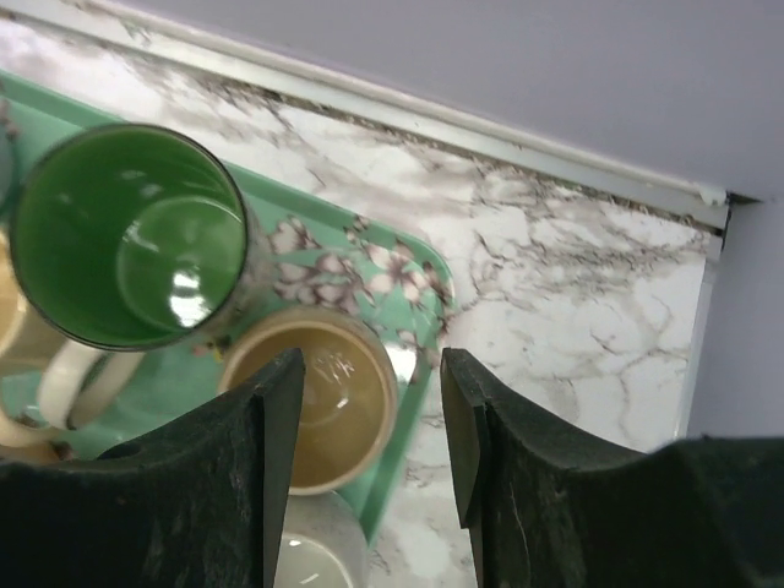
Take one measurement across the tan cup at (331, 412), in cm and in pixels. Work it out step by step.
True size ~ 9.0 cm
Edges: (265, 319), (369, 465)
Apparent size = sqrt((369 - 265)**2 + (465 - 319)**2) = 179 px
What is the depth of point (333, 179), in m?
0.341
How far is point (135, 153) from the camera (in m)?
0.237
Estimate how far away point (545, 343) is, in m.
0.355
